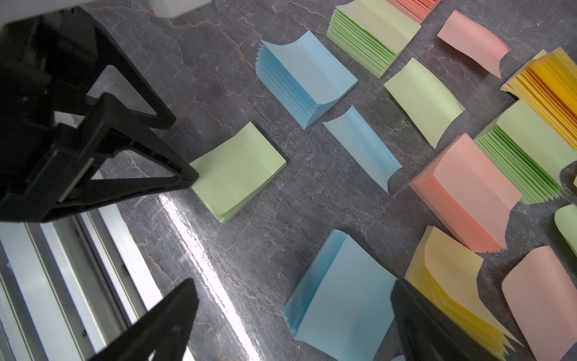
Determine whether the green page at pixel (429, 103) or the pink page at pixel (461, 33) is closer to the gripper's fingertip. the green page
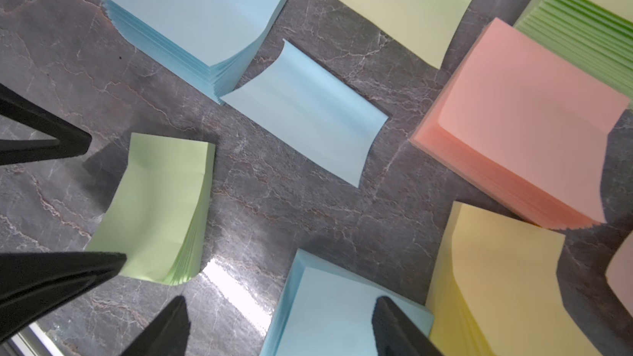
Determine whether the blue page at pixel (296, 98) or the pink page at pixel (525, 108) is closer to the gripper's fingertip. the blue page
